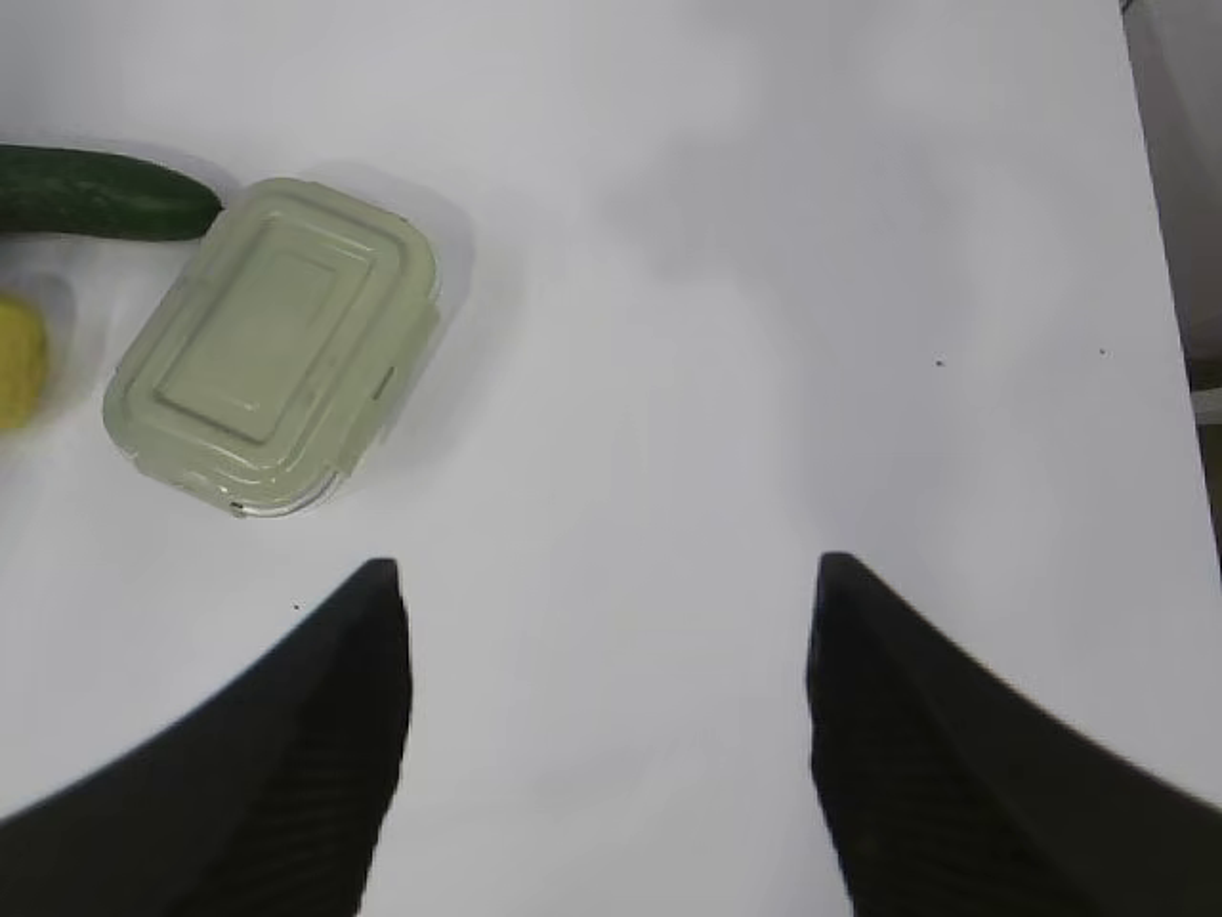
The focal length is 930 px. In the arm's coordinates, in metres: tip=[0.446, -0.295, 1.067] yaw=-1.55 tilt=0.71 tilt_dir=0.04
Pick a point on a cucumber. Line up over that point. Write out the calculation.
Cucumber: pixel (79, 191)
Going straight down, the gripper lands at: (605, 672)
Gap right in the picture ≈ -0.245 m
Gap up in the picture ≈ 0.222 m
Picture right, in the arm's axes = (cos(yaw), sin(yaw)) = (cos(-1.55), sin(-1.55)) = (0.021, -1.000)
Picture up, in the arm's axes = (-sin(yaw), cos(yaw)) = (1.000, 0.021)
Move = gap right * picture right + gap up * picture up = -0.245 * (0.021, -1.000) + 0.222 * (1.000, 0.021) = (0.217, 0.250) m
Target = tip + move = (0.446, -0.295) + (0.217, 0.250) = (0.663, -0.045) m
Distance to move = sqrt(0.217^2 + 0.250^2) = 0.331 m
Lined up to begin with (within 0.02 m)? 0.331 >= 0.02, so no
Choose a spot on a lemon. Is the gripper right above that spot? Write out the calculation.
Lemon: pixel (23, 333)
Going straight down, the gripper lands at: (605, 672)
Gap right in the picture ≈ -0.261 m
Gap up in the picture ≈ 0.151 m
Picture right, in the arm's axes = (cos(yaw), sin(yaw)) = (cos(-1.55), sin(-1.55)) = (0.021, -1.000)
Picture up, in the arm's axes = (-sin(yaw), cos(yaw)) = (1.000, 0.021)
Move = gap right * picture right + gap up * picture up = -0.261 * (0.021, -1.000) + 0.151 * (1.000, 0.021) = (0.146, 0.264) m
Target = tip + move = (0.446, -0.295) + (0.146, 0.264) = (0.592, -0.031) m
Distance to move = sqrt(0.146^2 + 0.264^2) = 0.302 m
Lined up (within 0.02 m)? 0.302 >= 0.02, so no
